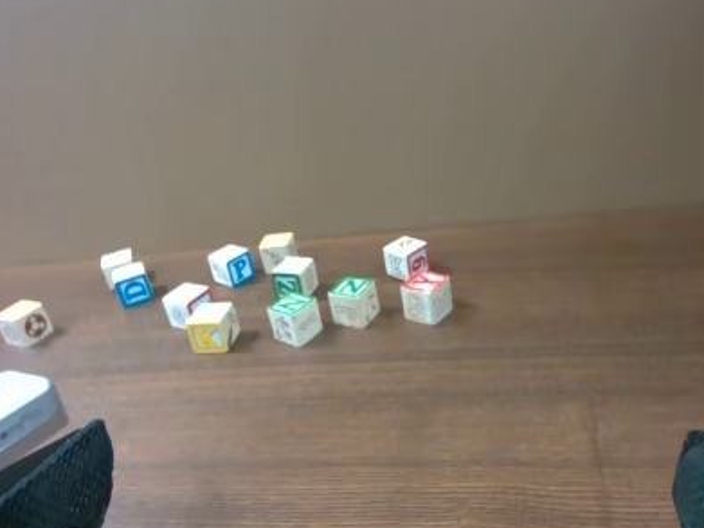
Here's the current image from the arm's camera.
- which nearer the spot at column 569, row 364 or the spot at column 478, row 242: The spot at column 569, row 364
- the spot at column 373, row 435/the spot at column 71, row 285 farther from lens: The spot at column 71, row 285
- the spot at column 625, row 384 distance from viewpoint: 36.3 cm
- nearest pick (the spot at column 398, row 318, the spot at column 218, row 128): The spot at column 398, row 318
